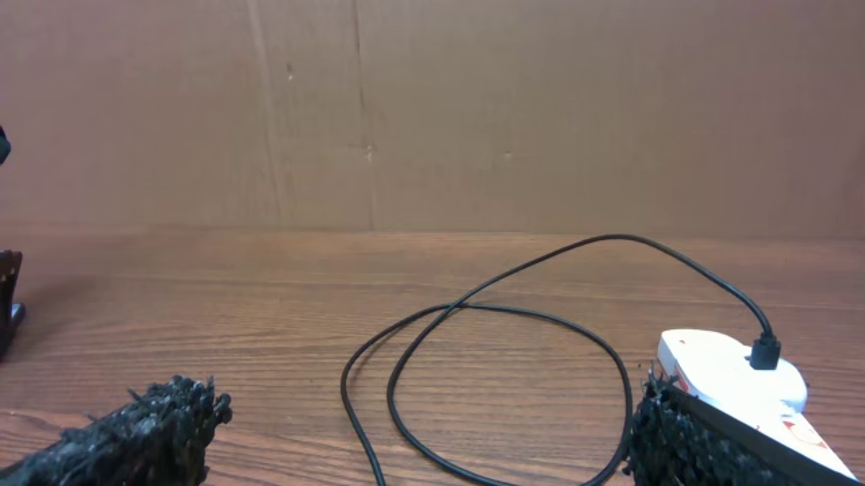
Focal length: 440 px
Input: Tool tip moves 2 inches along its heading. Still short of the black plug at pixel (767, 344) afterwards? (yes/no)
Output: Yes
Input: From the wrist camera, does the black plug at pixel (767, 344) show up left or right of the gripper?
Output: Right
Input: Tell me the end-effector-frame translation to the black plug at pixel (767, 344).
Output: Right by 8.4 inches, down by 4.0 inches and forward by 6.0 inches
